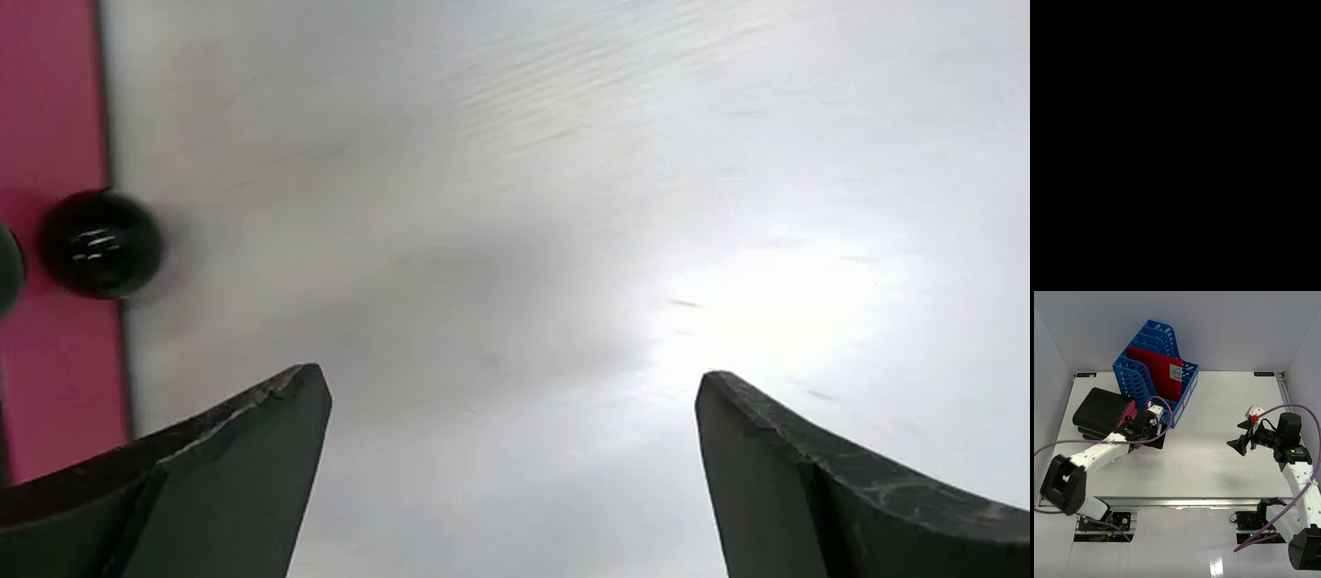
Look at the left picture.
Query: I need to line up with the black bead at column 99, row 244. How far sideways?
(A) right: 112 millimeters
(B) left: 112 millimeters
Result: (B)
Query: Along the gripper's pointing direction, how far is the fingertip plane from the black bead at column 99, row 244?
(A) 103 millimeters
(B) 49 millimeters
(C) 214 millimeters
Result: (B)
